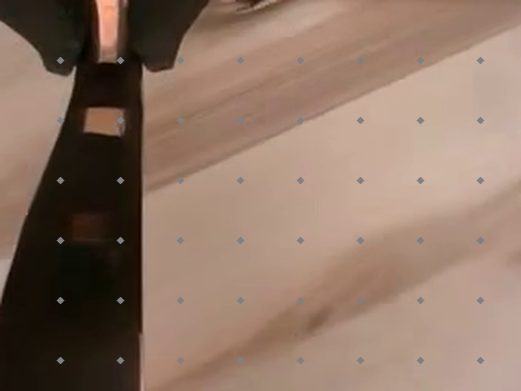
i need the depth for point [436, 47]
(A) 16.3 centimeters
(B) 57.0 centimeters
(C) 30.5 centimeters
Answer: A
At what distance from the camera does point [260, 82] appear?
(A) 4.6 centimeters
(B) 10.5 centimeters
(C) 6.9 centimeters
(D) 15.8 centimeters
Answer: D
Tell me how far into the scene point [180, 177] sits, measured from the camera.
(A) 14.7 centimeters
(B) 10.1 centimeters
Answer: A
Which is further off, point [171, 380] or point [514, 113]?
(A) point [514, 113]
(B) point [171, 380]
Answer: A
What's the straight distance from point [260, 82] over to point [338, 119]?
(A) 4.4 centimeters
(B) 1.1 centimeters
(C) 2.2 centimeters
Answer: C
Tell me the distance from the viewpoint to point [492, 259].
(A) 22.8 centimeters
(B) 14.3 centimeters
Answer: B
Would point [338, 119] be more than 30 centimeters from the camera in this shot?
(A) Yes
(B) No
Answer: B
